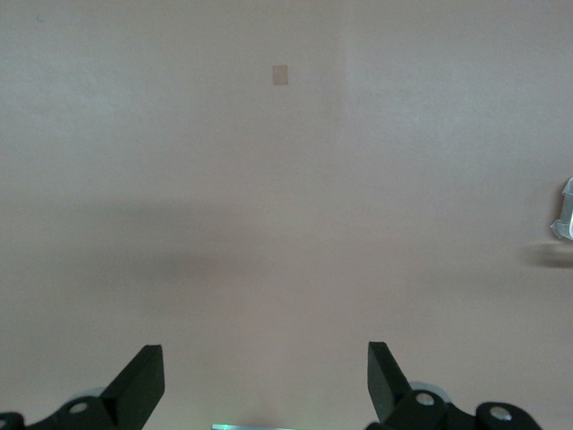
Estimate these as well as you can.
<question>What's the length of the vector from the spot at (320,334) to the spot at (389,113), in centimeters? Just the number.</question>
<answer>39.5</answer>
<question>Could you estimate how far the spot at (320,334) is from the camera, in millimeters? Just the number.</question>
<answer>621</answer>
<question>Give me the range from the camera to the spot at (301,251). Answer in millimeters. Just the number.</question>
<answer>592</answer>
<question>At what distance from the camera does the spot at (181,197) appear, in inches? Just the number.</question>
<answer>22.6</answer>
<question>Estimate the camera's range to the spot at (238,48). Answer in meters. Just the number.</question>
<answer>0.529</answer>
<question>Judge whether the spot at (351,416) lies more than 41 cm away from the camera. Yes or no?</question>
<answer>Yes</answer>
